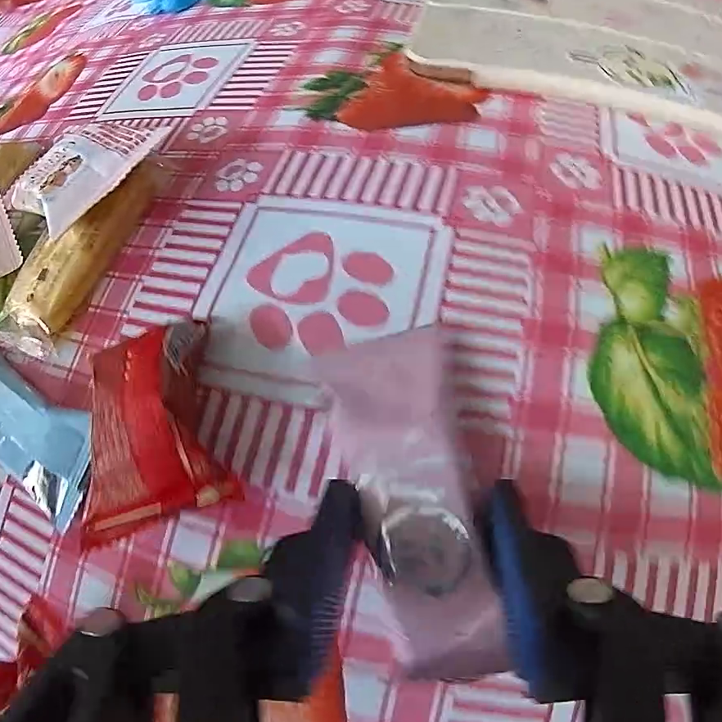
Operator: Compute the depth of the pale pink packet at <390, 413> in camera coordinates.
Robot: 12.4 centimeters.
Operator: How wide do my fingers need to spread to hold the pale pink packet at <390, 413>?
Robot: 2.5 centimeters.
